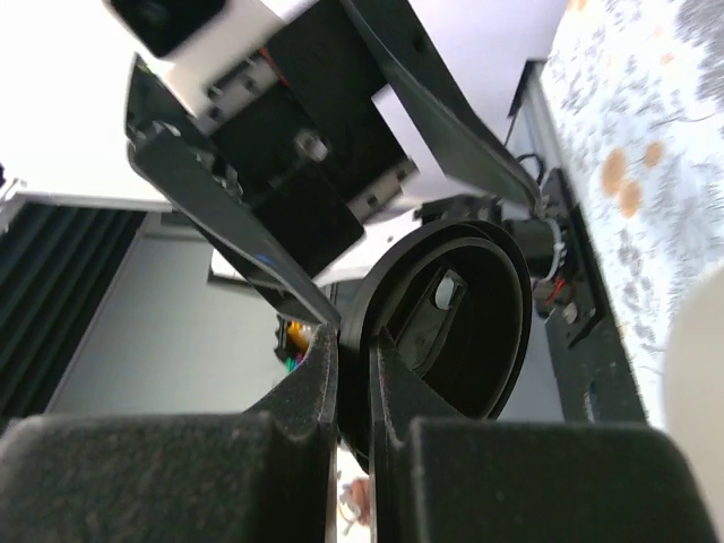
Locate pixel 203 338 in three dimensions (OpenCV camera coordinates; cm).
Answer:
(-98.4, 38.5, 273.9)

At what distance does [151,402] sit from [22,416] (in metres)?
0.633

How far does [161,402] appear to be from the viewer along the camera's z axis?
2.507 m

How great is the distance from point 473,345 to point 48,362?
118.08 inches

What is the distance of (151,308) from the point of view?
2.885 m

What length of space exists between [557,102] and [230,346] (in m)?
2.499

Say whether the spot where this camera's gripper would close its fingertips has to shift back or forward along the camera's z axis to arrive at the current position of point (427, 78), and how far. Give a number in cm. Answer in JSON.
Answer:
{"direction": "forward", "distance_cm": 2.1}

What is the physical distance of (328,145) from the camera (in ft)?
0.687

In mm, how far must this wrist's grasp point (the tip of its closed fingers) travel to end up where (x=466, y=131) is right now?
84

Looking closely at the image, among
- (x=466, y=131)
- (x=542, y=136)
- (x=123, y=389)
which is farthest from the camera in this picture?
(x=123, y=389)

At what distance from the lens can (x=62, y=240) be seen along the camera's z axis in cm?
272.8

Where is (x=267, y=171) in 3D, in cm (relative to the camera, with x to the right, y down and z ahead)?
(-4.5, -5.0, 20.9)

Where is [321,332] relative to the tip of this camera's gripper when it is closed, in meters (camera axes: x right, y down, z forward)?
(-0.011, -0.003, -0.017)

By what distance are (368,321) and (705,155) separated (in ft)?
0.882

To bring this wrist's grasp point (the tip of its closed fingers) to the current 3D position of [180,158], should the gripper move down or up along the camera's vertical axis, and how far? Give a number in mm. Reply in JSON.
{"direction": "up", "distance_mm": 66}

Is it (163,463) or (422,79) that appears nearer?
(163,463)

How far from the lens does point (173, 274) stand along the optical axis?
9.985 feet

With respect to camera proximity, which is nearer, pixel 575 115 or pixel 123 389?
pixel 575 115

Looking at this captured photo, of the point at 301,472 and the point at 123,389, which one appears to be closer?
the point at 301,472

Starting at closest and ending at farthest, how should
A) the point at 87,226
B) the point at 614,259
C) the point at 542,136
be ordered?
the point at 614,259, the point at 542,136, the point at 87,226

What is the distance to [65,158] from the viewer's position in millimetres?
802

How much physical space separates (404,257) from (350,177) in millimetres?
102

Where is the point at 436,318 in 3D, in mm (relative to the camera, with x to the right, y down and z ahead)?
(26, 15, 157)

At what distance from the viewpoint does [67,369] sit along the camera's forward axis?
2.639 metres

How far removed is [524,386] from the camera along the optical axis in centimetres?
55.4

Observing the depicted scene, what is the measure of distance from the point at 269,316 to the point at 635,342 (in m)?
2.618

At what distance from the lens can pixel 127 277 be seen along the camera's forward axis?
304.4 cm
